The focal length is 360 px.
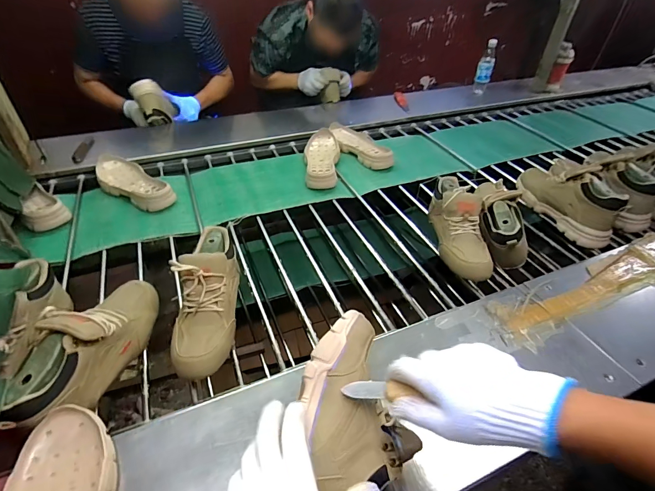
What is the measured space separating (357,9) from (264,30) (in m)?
0.379

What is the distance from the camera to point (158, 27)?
1218 millimetres

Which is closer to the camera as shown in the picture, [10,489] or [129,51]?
[10,489]

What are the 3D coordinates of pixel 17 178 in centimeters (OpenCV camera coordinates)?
(-75.1, -16.3, 87.8)

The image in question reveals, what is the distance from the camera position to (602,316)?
0.649m

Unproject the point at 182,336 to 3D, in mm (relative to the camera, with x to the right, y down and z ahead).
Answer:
(-230, 143, 573)

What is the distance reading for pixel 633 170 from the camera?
86.5 cm

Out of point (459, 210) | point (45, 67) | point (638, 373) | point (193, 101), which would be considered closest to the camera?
point (638, 373)

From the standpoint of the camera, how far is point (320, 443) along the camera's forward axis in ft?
1.294

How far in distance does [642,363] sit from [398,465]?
46.0cm

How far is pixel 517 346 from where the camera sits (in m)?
0.604

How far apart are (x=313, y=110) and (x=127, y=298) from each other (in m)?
1.050

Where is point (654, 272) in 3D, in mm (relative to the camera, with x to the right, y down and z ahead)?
(665, 56, 737)

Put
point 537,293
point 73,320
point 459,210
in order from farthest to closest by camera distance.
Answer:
point 459,210 → point 537,293 → point 73,320

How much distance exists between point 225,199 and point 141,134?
18.88 inches

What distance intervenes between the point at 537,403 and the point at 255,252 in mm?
1045

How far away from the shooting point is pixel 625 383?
0.561 m

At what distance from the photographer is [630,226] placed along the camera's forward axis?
34.51 inches

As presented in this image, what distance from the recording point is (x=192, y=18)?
4.155 feet

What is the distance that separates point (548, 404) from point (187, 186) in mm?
955

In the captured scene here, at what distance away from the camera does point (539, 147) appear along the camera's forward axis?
127.7 cm

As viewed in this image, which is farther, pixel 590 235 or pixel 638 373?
pixel 590 235

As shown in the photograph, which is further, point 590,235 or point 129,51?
point 129,51
